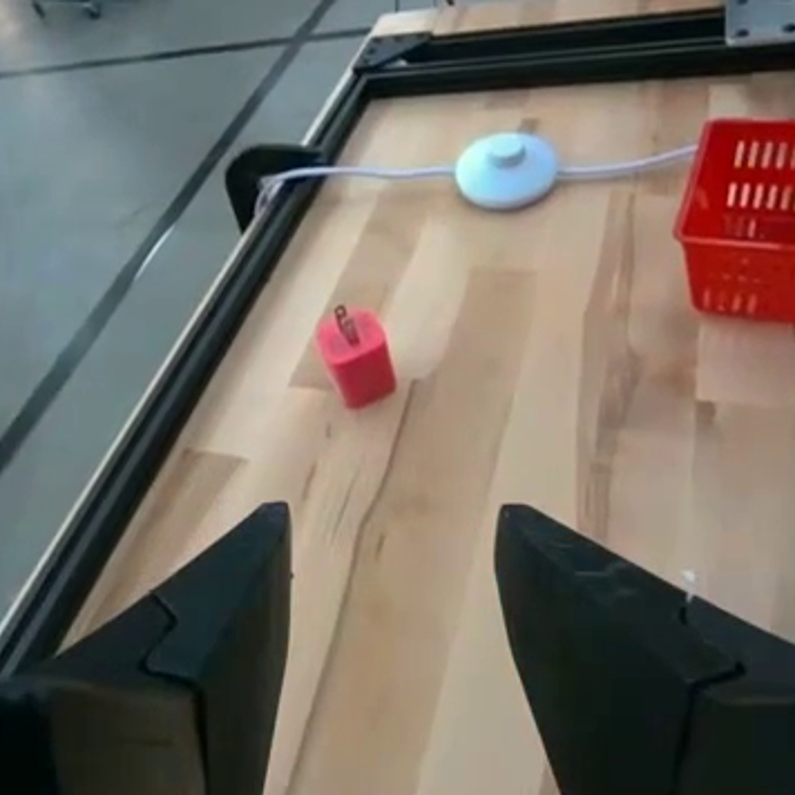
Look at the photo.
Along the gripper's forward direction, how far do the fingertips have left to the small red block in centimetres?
27.2

